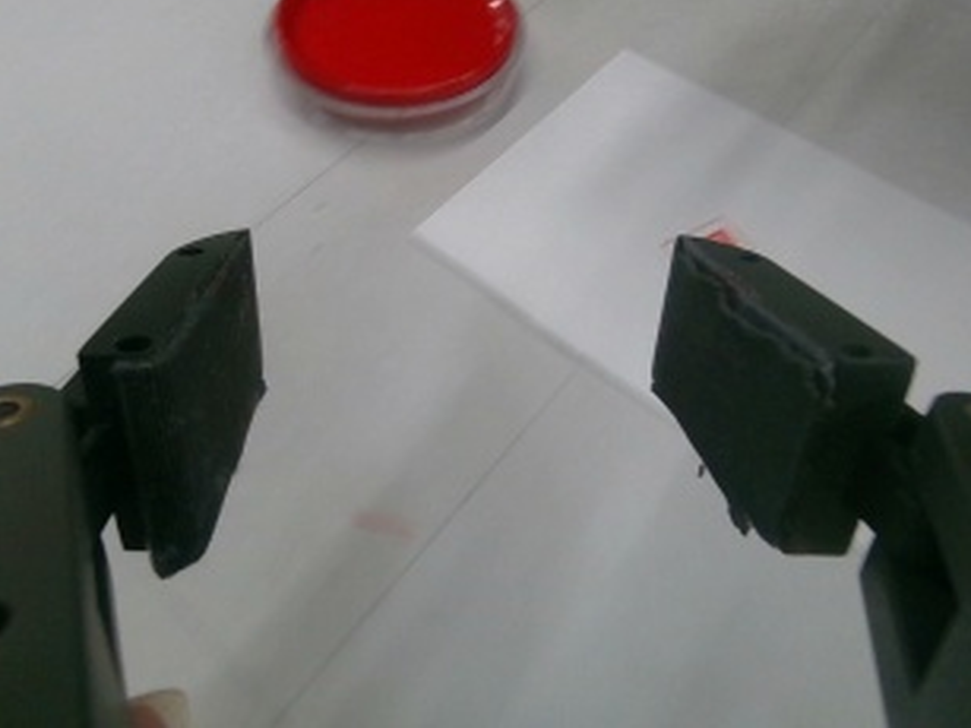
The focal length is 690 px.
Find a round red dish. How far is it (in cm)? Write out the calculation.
Pixel: (396, 36)
Edges: (279, 37), (513, 37)
Size in pixels = 513 - 279 = 234 px
Actual size ≈ 7.1 cm
Depth = focal length · actual size / size in pixels = 690 · 7.1 / 234 = 20.9 cm
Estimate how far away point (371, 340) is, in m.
0.171
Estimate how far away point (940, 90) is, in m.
0.217
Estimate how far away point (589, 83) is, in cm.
21.8
